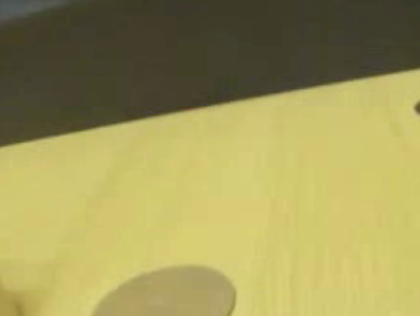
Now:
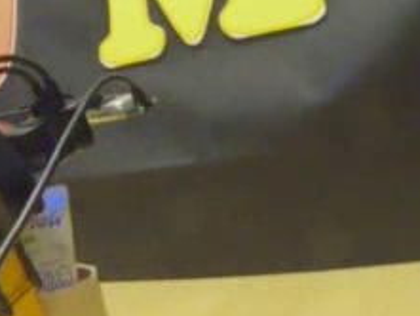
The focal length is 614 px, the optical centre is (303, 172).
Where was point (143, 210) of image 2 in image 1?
[12, 62]
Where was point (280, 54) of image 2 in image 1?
out of view
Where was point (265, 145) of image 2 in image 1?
out of view
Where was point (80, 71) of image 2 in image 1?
out of view
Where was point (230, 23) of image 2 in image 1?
out of view
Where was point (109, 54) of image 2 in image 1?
out of view
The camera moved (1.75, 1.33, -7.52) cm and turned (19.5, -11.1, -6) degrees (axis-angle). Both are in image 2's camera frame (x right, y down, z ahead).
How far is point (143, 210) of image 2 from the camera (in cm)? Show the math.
In image 1: (12, 62)
Lens distortion: too large to triangulate
Estimated depth ~ 87.2 cm
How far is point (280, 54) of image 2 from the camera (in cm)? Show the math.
In image 1: out of view, so can't triangulate
Estimated depth ~ 79.7 cm
